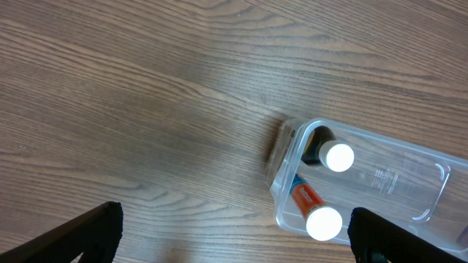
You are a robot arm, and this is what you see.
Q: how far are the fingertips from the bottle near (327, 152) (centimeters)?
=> 17.5
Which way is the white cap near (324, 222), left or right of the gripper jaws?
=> right
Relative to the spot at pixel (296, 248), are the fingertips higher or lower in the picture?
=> higher
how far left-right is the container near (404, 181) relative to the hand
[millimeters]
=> right 277
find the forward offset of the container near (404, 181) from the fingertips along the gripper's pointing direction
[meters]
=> 0.240
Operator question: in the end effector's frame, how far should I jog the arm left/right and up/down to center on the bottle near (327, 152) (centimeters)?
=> right 9.5, down 5.3
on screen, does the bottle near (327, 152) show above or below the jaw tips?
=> above
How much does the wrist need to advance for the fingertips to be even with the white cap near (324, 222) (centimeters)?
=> 9.3
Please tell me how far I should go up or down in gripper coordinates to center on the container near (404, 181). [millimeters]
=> down 170
